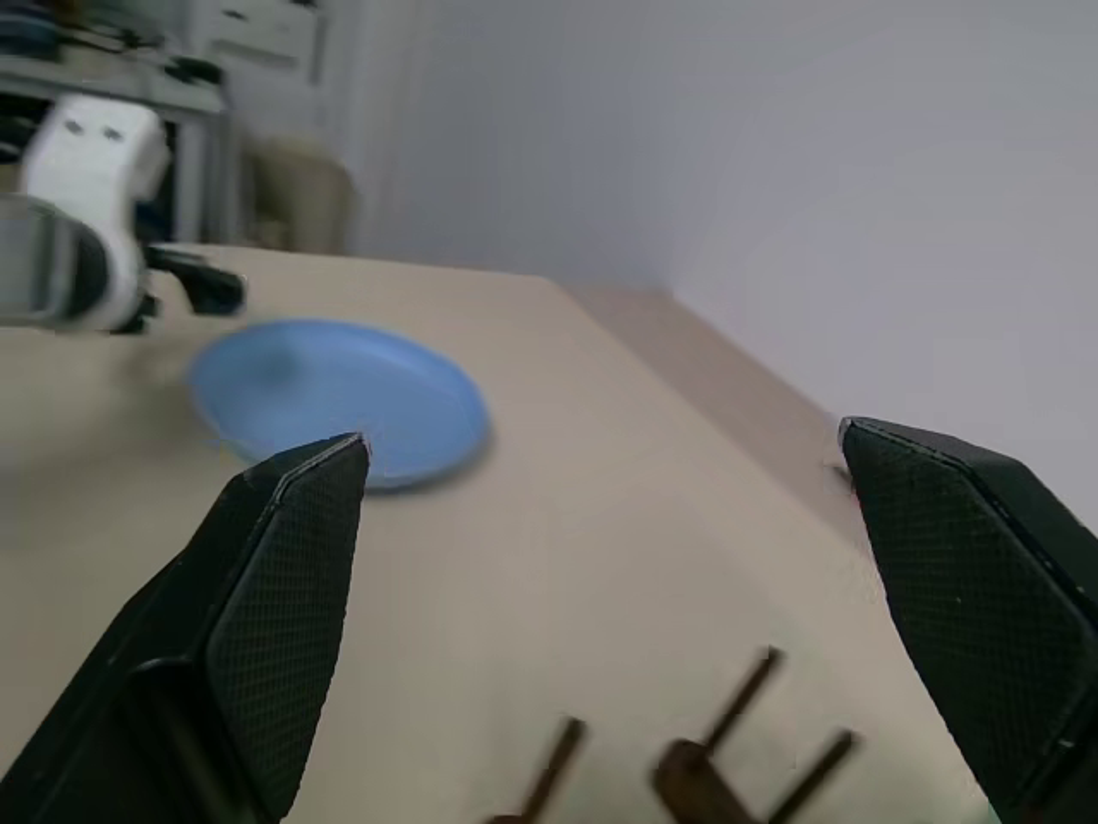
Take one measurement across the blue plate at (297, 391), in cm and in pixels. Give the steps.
Actual span ≈ 19.7 cm
Edge pixels: (192, 366), (486, 436)
Apparent span = √((486 − 192)² + (436 − 366)²) = 302 px
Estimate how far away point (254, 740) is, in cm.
6.4
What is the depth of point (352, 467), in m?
0.094
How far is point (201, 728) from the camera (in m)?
0.059
